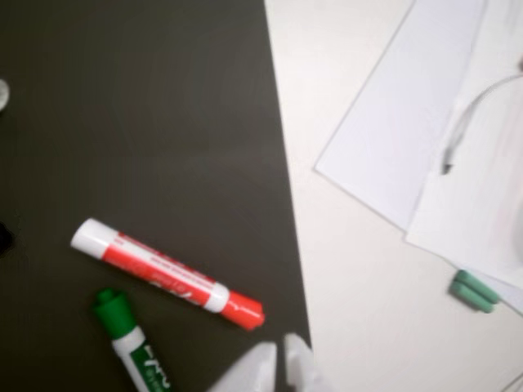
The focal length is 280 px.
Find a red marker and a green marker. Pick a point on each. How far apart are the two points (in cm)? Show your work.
Red marker: at (95, 238), depth ~ 16.3 cm
Green marker: at (111, 308), depth ~ 17.0 cm
Gap across the image ~ 4.3 cm
Depth gap = 17.0 - 16.3 = 0.7 cm
Distance = sqrt(gap across the image**2 + depth gap**2) = sqrt(4.3**2 + 0.7**2) = 4.4 cm
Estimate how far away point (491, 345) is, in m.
0.25
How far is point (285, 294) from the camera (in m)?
0.21
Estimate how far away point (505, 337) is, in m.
0.25
